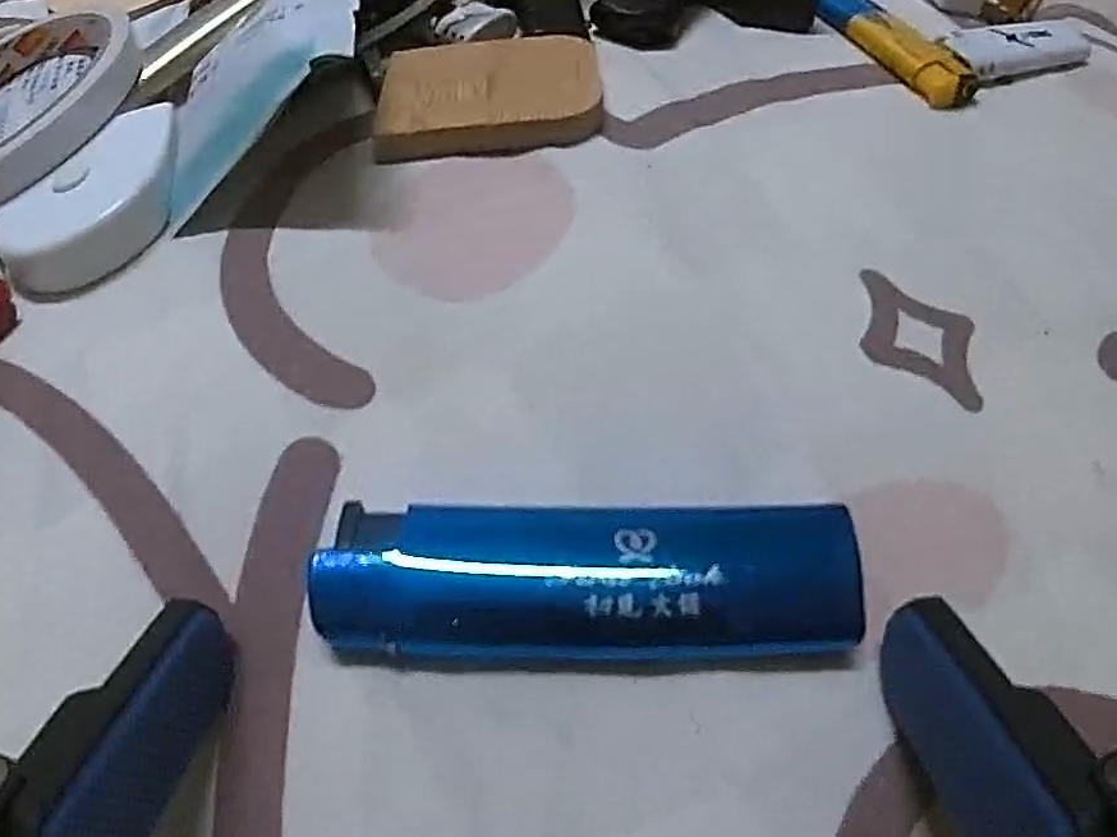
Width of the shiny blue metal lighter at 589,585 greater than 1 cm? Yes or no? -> yes
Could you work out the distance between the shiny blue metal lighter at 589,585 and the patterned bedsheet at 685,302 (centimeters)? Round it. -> Approximately 6 cm.
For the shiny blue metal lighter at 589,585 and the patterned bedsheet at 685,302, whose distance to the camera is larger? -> The more distant is the patterned bedsheet.
